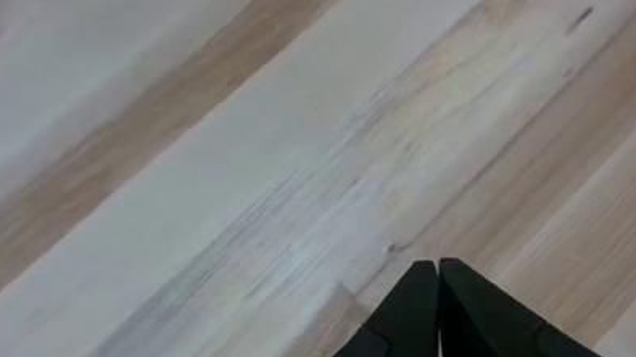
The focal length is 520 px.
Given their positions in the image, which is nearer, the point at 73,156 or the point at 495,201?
the point at 495,201

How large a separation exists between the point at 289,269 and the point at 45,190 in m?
0.108

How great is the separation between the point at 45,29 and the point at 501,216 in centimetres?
21.9

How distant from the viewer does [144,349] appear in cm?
20.6

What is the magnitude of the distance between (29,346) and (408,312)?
7.41 inches

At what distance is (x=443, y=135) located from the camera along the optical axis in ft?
0.706

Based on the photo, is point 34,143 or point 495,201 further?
point 34,143

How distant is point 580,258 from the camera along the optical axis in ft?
0.631

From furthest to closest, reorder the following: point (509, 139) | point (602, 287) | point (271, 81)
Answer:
1. point (271, 81)
2. point (509, 139)
3. point (602, 287)

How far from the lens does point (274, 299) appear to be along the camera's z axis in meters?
0.205

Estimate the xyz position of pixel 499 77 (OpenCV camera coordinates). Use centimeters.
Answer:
(7.9, -4.4, 21.9)

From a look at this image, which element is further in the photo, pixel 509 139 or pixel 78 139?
pixel 78 139

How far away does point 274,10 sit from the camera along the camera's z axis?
0.243m

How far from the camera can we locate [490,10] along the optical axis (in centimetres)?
22.9

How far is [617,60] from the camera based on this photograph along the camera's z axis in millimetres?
214

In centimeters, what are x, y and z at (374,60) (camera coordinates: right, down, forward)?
(2.5, -5.2, 22.9)

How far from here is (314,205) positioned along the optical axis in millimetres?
214

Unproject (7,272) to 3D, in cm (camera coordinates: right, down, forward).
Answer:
(-12.2, 3.8, 22.2)

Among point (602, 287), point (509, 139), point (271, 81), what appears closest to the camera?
point (602, 287)

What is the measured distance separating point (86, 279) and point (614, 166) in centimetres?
21.8

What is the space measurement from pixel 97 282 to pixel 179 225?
3.8 cm

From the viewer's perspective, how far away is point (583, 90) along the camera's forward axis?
8.36 inches

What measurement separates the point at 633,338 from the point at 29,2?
0.299 m
